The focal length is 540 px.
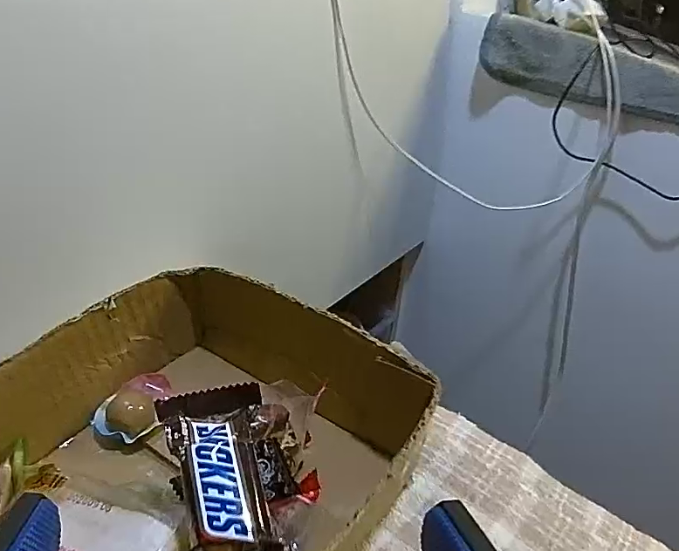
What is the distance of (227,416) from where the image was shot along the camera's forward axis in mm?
202

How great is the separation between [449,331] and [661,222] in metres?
0.357

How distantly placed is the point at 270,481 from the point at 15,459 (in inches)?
4.89

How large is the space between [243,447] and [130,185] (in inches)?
8.34

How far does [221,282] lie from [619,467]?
0.637m

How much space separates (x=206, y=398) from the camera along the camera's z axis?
0.204 m

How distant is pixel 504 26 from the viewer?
21.53 inches

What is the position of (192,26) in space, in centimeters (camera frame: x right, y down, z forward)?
(-8.7, -16.7, 31.8)

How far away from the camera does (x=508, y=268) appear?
2.237 feet

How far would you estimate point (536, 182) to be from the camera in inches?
24.16

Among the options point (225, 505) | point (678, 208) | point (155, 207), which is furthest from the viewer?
point (678, 208)

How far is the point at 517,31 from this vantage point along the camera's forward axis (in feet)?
1.776

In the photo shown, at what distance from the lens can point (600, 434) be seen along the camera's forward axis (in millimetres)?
661

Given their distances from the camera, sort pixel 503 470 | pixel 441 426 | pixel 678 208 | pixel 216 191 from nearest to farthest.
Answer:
pixel 503 470
pixel 441 426
pixel 216 191
pixel 678 208

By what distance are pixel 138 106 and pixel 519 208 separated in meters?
0.478

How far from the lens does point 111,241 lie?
0.329 m

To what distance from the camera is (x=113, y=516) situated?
6.90 inches

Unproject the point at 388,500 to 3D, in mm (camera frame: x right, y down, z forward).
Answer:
(25, 99, 225)

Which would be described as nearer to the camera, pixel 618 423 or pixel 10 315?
pixel 10 315

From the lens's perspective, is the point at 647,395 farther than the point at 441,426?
Yes

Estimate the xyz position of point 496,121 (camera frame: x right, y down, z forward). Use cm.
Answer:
(19.2, -18.8, 61.5)

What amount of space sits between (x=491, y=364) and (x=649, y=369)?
0.778 ft

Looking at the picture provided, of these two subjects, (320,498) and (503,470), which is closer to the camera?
(320,498)
